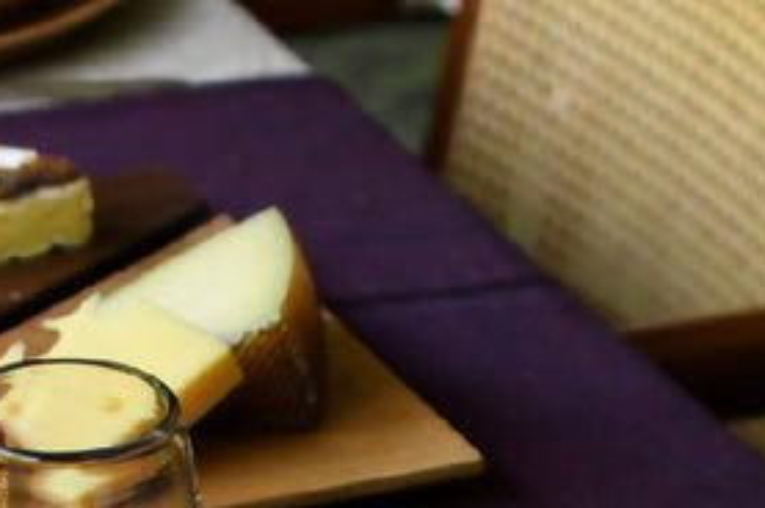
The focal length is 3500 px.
[request] Depth estimate for the cheese wedge at pixel x=247, y=318, please.
Options: 4.8 feet | 2.2 feet | 22.6 feet | 10.4 feet
[reply] 4.8 feet
